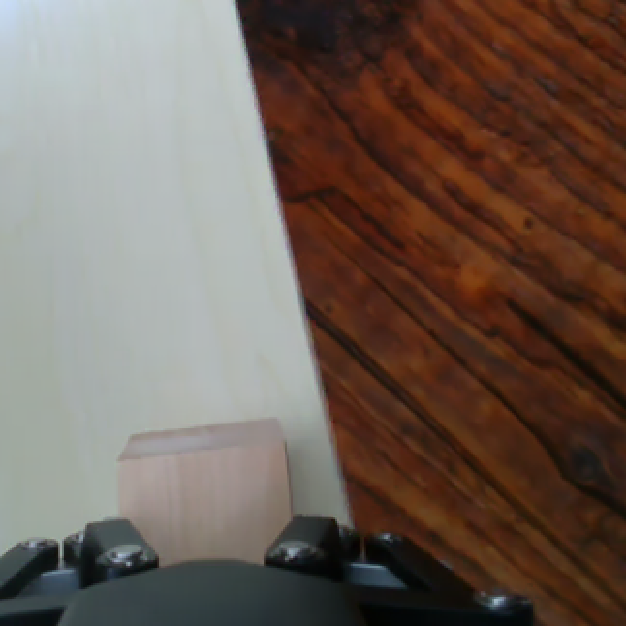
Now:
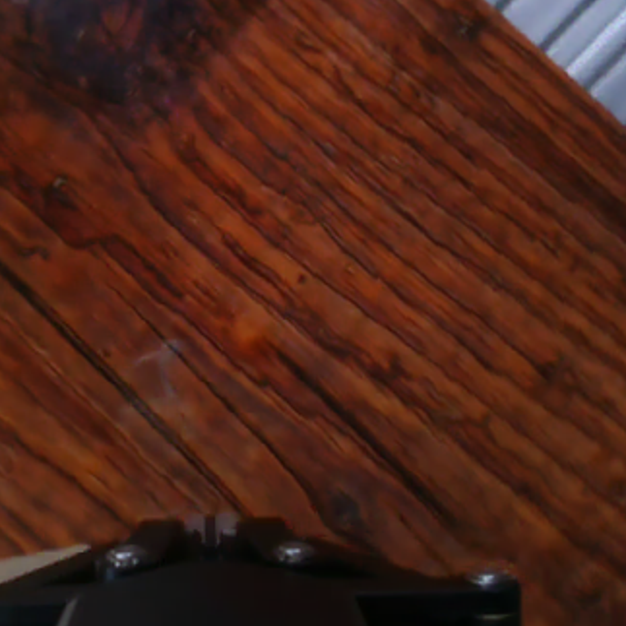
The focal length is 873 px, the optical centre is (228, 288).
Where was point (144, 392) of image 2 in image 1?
[369, 347]
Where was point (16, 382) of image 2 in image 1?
hidden
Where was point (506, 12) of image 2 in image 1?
out of view
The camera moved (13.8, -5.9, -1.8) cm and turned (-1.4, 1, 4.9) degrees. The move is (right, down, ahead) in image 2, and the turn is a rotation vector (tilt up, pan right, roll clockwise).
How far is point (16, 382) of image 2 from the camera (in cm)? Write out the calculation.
Same point in image 1: hidden, so can't triangulate
Depth by eye ≈ 58.8 cm
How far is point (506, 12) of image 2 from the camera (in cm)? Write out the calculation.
Same point in image 1: out of view, so can't triangulate
Depth by eye ≈ 58.3 cm
